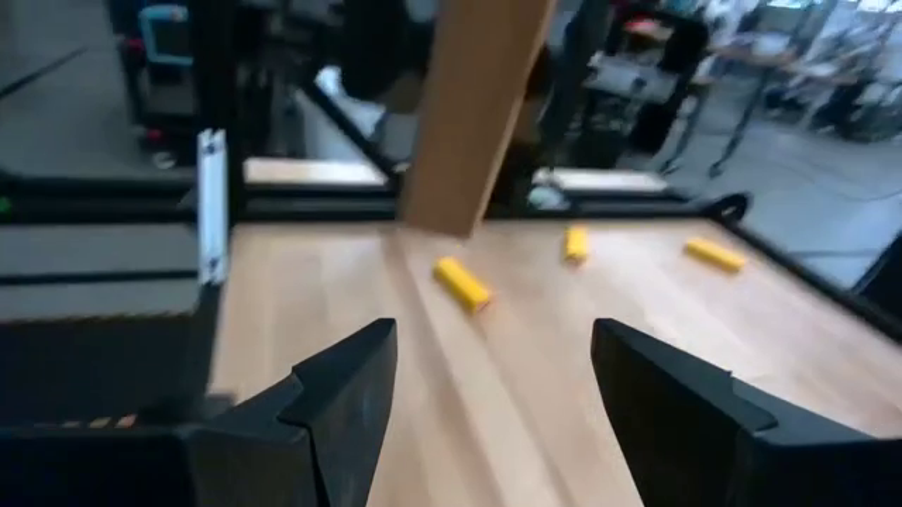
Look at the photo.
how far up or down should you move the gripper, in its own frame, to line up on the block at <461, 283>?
It's 13 centimeters down.
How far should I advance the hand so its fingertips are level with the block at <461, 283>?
Something like 33 centimeters.
